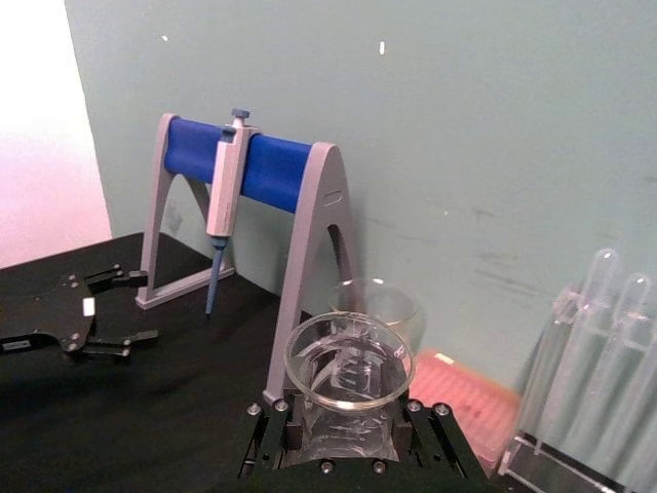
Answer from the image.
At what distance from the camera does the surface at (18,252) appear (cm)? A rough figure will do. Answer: 94 cm
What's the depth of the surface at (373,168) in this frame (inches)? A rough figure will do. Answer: 18 in
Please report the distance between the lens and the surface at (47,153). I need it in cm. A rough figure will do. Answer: 92 cm
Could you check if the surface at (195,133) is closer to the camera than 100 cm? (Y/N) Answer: Y
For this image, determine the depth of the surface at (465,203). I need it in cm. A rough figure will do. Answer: 39 cm
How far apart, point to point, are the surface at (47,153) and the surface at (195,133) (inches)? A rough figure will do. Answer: 25 in
